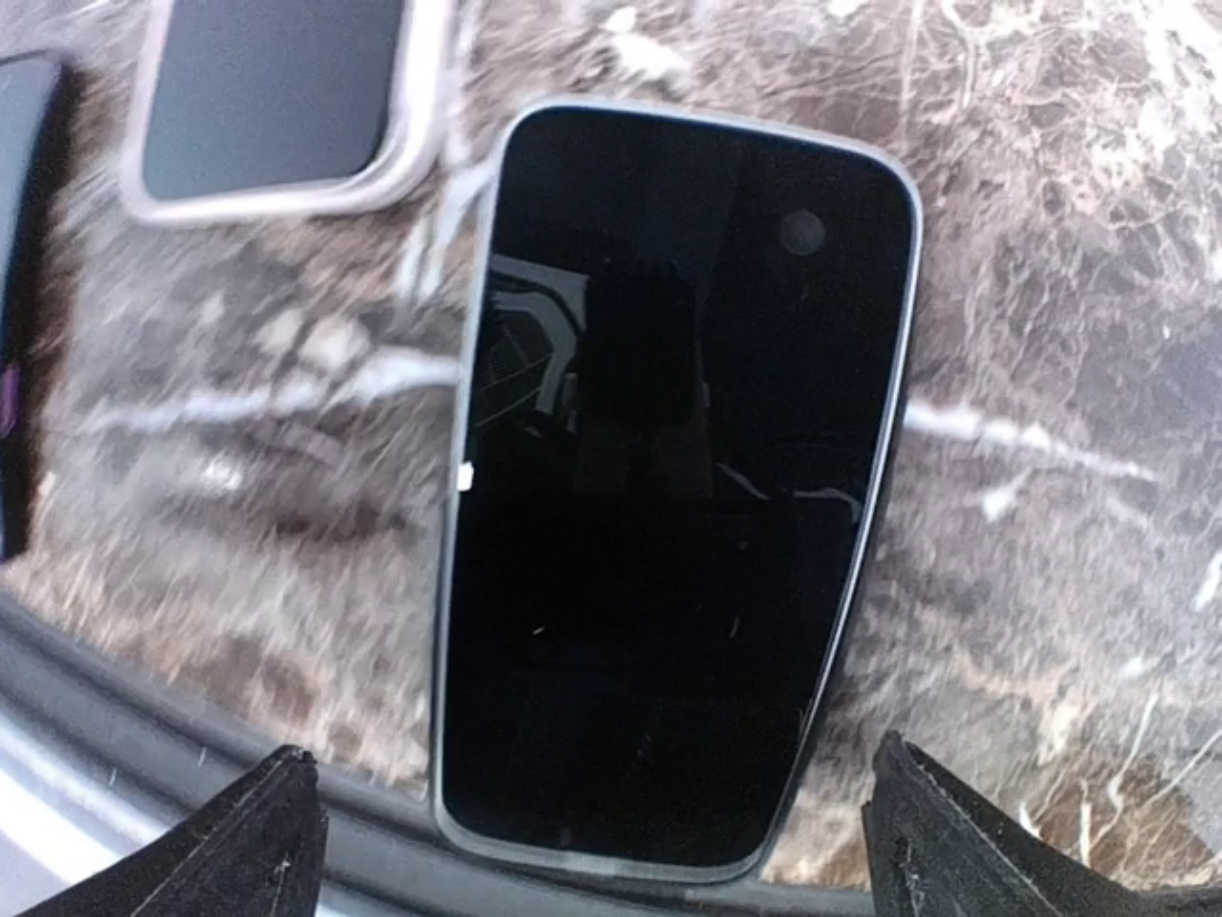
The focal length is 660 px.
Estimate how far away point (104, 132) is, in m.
0.123
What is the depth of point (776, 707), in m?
0.121
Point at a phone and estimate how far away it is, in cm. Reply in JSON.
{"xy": [690, 329], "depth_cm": 11.1}
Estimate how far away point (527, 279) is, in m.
0.112
